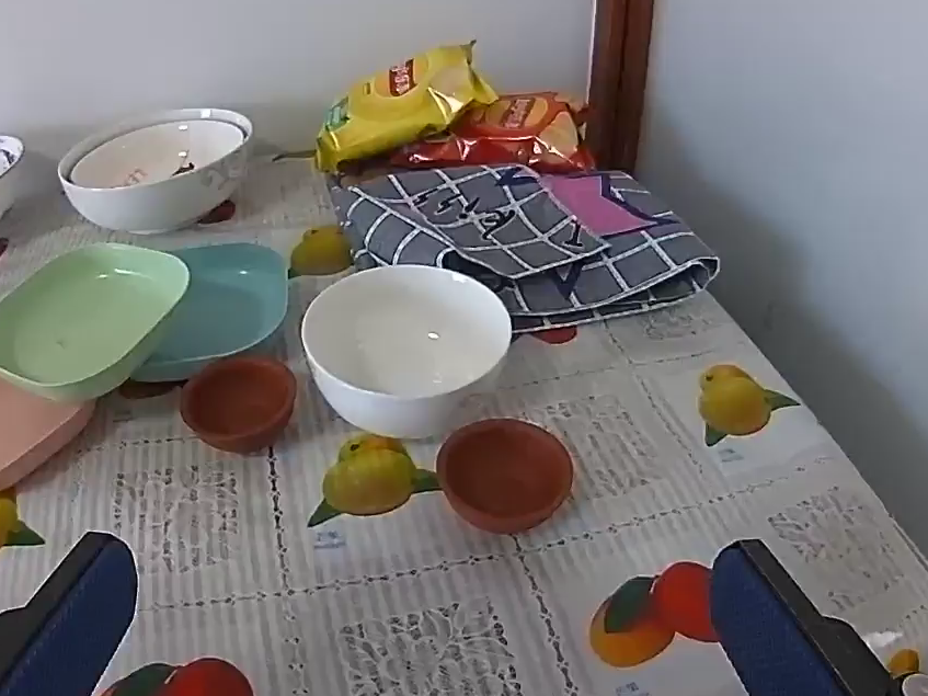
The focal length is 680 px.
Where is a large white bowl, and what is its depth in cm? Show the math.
Position in the image: (401, 340)
Edge pixels: (306, 351), (506, 351)
Span in pixels = 506 - 306 = 200 px
True span ≈ 11.6 cm
Depth = focal length · true span / span in pixels = 680 · 11.6 / 200 = 39.4 cm
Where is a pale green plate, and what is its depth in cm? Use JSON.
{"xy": [67, 335], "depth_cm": 42.8}
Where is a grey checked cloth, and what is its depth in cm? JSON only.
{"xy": [565, 251], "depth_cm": 50.6}
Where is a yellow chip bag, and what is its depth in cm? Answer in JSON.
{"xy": [425, 93], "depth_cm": 60.3}
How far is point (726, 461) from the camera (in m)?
0.383
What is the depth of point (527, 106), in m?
0.639
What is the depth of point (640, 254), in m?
0.495
